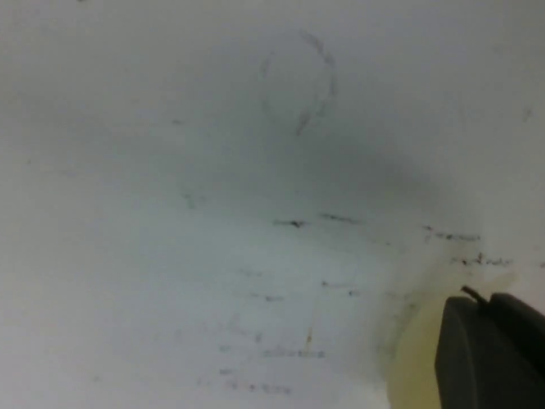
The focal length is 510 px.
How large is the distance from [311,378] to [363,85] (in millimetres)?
83

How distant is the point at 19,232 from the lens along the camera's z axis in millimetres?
124

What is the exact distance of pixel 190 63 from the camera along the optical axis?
130 millimetres

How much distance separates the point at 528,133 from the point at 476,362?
9.0cm

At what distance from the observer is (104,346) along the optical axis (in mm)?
131

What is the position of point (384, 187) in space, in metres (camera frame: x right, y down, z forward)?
(0.032, -0.005, 0.145)

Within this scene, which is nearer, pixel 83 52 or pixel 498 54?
pixel 83 52

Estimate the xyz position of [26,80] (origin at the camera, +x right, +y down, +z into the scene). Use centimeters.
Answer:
(-5.7, -2.9, 12.1)

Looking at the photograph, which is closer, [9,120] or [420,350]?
[9,120]

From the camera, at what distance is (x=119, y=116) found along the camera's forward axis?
0.416 feet

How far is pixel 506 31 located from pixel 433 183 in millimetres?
49

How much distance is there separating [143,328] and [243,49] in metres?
0.076

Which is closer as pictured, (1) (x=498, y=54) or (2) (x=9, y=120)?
(2) (x=9, y=120)

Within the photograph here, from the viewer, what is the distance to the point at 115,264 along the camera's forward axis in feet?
0.425

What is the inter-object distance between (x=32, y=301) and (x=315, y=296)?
0.073 metres

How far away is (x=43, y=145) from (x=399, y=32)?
97mm

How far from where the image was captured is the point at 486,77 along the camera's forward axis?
150 millimetres

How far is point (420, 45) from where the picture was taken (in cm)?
14.4

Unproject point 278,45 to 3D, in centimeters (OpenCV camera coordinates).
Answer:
(0.2, -4.2, 13.4)

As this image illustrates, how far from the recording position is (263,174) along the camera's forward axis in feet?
0.448

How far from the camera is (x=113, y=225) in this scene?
12.9 centimetres
